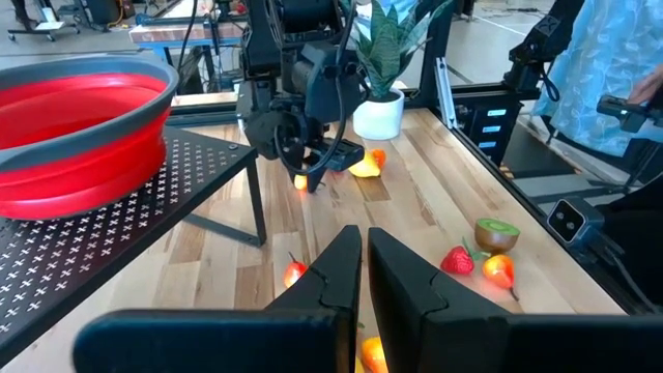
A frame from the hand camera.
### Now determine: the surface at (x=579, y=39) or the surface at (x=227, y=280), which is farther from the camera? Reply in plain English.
Given the surface at (x=579, y=39) and the surface at (x=227, y=280), the farther one from the lens is the surface at (x=579, y=39).

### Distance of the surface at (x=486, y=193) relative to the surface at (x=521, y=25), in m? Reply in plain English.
The distance separating the surface at (x=521, y=25) and the surface at (x=486, y=193) is roughly 5.05 m.

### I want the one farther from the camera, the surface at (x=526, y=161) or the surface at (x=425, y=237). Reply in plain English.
Between the surface at (x=526, y=161) and the surface at (x=425, y=237), the greater distance from the camera belongs to the surface at (x=526, y=161).

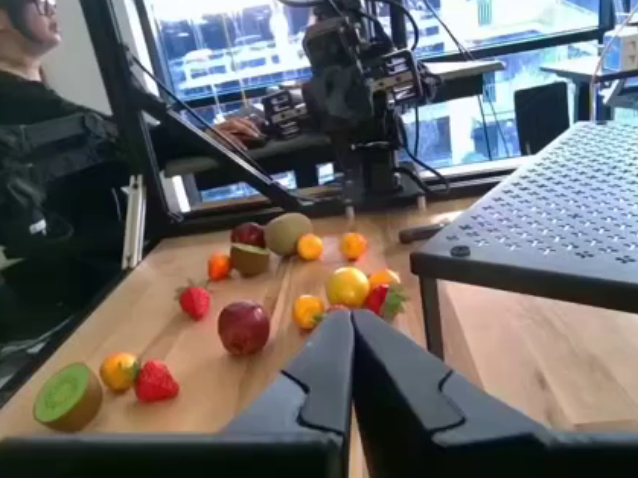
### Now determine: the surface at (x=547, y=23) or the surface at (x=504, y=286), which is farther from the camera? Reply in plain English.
Given the surface at (x=547, y=23) and the surface at (x=504, y=286), the farther one from the lens is the surface at (x=547, y=23).

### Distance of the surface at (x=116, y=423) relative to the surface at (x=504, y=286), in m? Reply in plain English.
The distance separating the surface at (x=504, y=286) and the surface at (x=116, y=423) is roughly 0.31 m.

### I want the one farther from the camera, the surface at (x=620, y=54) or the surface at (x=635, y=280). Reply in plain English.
Between the surface at (x=620, y=54) and the surface at (x=635, y=280), the greater distance from the camera belongs to the surface at (x=620, y=54).

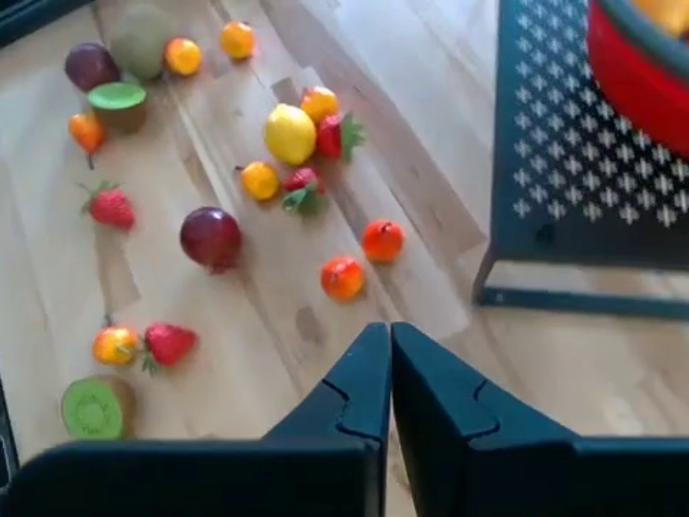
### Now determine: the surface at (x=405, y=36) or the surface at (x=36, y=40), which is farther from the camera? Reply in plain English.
Given the surface at (x=405, y=36) and the surface at (x=36, y=40), the farther one from the lens is the surface at (x=36, y=40).

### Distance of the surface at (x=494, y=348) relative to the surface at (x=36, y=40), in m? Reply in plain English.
The distance separating the surface at (x=36, y=40) and the surface at (x=494, y=348) is roughly 0.56 m.

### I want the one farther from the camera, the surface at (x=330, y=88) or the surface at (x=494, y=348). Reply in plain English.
Between the surface at (x=330, y=88) and the surface at (x=494, y=348), the greater distance from the camera belongs to the surface at (x=330, y=88).

